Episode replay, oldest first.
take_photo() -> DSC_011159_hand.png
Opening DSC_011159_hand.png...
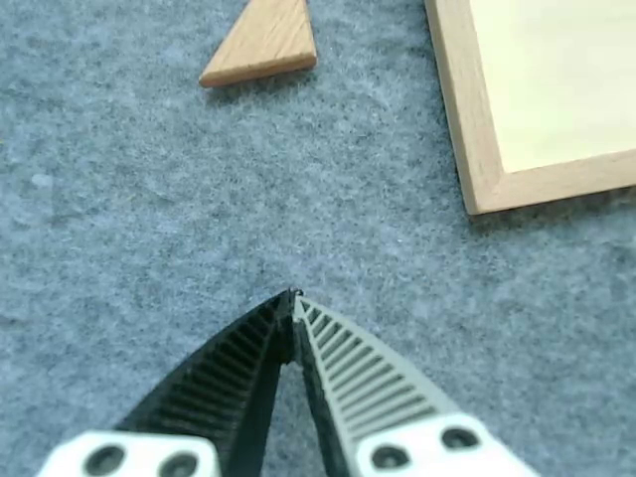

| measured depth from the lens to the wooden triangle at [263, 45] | 127 mm |
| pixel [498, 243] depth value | 133 mm |
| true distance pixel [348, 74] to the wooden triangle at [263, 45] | 26 mm |
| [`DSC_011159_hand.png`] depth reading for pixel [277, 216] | 133 mm |
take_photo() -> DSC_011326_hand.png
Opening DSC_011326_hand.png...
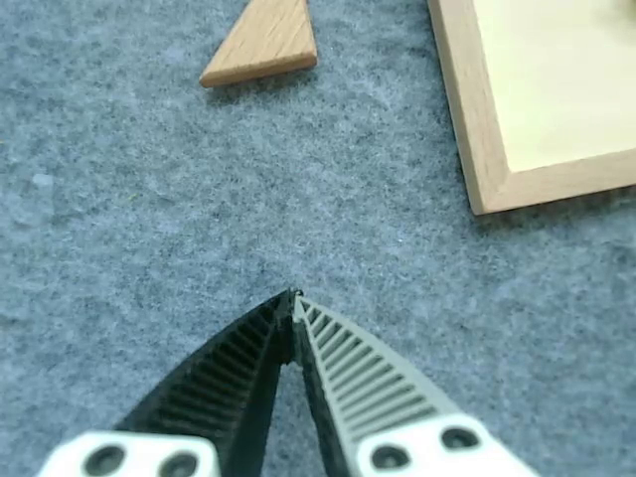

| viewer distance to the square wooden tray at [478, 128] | 126 mm |
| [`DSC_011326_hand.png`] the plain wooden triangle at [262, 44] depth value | 127 mm |
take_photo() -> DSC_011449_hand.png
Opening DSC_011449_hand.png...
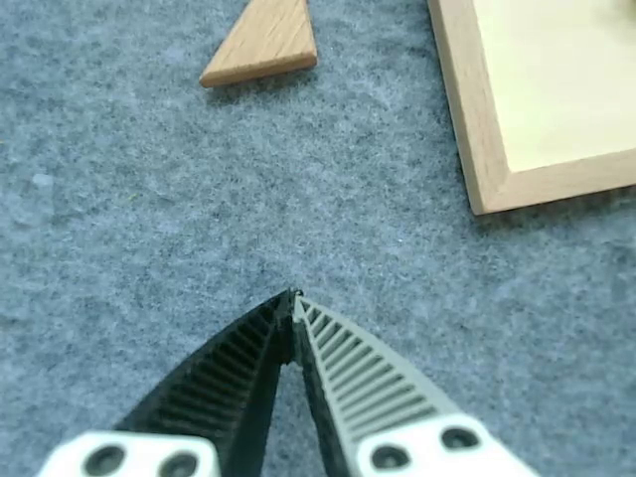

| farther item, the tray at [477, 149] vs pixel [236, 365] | the tray at [477, 149] |
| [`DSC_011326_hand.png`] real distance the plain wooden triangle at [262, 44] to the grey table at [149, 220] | 60 mm |
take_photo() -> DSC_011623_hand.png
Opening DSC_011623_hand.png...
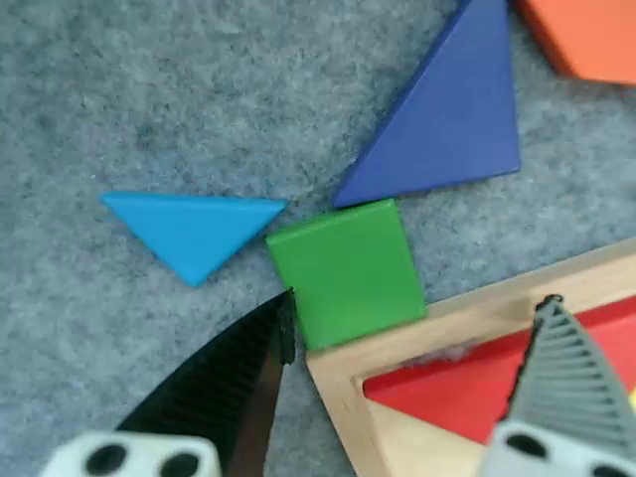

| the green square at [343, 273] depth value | 122 mm |
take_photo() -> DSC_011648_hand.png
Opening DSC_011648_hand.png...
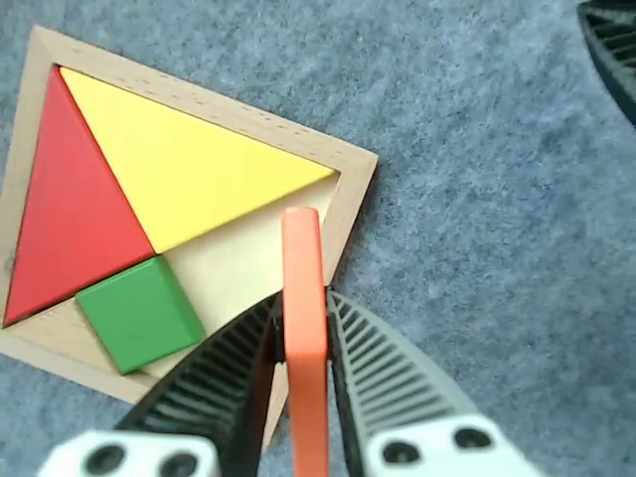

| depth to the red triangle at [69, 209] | 159 mm |
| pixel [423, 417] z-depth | 80 mm |
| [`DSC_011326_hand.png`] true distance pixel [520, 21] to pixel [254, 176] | 91 mm |
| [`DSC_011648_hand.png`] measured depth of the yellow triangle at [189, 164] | 151 mm |
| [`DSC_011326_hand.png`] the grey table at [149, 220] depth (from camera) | 133 mm |
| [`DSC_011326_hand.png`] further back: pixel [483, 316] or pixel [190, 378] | pixel [483, 316] |
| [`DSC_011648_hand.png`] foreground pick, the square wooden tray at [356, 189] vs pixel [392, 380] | pixel [392, 380] |
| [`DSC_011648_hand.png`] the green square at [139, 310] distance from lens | 164 mm |
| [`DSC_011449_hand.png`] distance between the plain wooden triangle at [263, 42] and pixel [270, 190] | 41 mm |
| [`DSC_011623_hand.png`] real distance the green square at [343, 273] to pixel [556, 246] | 62 mm |
